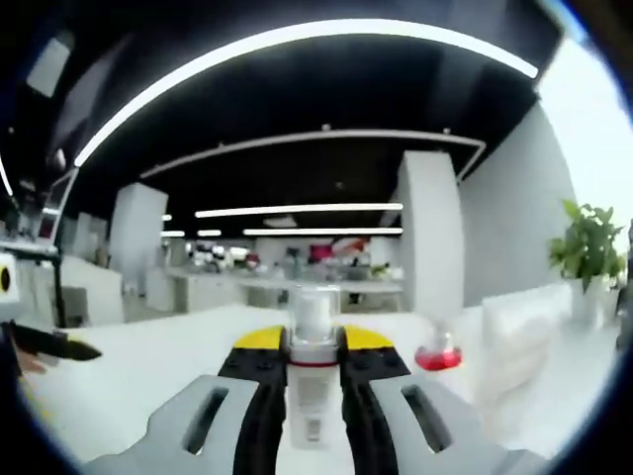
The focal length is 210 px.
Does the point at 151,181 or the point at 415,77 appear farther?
the point at 151,181

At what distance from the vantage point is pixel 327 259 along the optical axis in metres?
5.017

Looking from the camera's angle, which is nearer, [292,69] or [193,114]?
[292,69]

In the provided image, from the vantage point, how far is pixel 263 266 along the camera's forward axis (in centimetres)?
564.6

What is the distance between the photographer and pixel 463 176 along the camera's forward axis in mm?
2984

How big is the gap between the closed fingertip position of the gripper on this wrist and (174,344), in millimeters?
466

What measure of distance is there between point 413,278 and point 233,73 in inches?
126.31

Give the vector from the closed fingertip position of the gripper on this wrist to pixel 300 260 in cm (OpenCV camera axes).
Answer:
(-39.6, 57.6, 532.4)

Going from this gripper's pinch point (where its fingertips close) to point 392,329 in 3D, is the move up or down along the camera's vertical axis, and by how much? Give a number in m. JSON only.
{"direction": "down", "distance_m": 0.258}

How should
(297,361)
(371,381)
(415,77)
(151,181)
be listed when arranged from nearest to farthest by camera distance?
(371,381)
(297,361)
(415,77)
(151,181)

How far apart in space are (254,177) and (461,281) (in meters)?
3.873

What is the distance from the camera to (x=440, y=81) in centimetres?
148.8

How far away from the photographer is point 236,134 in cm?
270.2

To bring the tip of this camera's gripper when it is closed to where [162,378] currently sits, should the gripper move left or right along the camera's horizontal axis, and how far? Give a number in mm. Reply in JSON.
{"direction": "left", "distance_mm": 263}

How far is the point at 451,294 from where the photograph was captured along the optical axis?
2.160 m

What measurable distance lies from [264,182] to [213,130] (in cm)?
163.9

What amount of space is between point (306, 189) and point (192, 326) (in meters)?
3.904

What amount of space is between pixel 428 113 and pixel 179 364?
297.2 centimetres

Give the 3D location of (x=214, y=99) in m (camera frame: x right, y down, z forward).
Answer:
(-1.269, -1.726, 2.011)

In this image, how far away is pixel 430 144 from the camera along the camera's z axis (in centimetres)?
249.4

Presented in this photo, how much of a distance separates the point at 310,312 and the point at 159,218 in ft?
17.071

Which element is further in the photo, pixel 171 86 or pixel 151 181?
pixel 151 181

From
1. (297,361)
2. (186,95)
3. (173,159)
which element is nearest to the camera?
(297,361)

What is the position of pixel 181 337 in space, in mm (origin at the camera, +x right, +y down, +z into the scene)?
(-350, 267, 424)

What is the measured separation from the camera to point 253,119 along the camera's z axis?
2.425 metres

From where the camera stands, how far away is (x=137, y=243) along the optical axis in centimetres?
323.0

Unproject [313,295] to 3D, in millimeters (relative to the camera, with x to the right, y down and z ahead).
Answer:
(-1, 31, 107)
